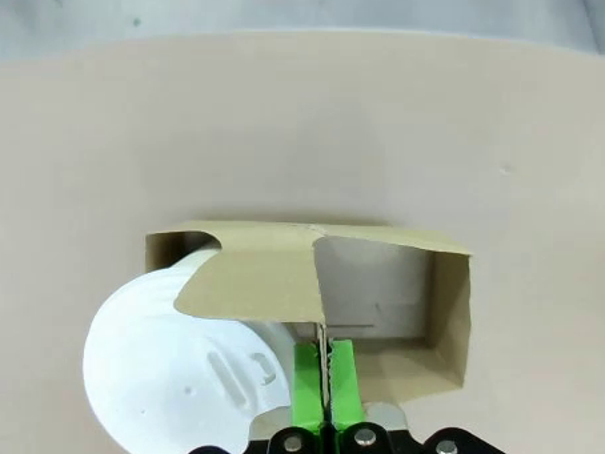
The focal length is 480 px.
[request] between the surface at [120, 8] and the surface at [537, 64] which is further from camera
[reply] surface at [120, 8]
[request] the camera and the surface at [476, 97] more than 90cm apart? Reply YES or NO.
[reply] NO
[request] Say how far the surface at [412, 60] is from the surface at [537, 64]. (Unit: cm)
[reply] 12.6
